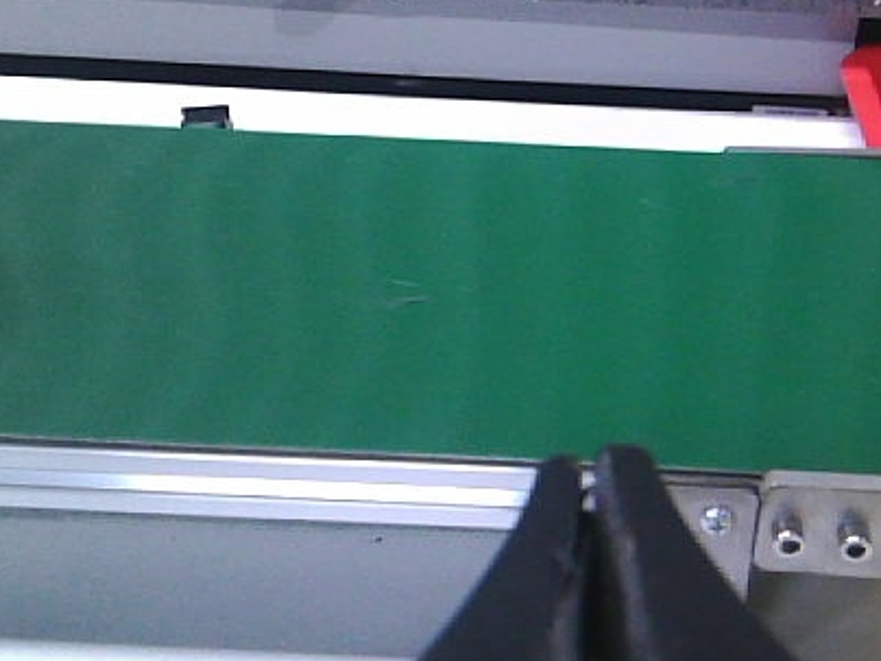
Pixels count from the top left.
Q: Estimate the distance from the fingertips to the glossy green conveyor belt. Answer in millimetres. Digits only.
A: 208
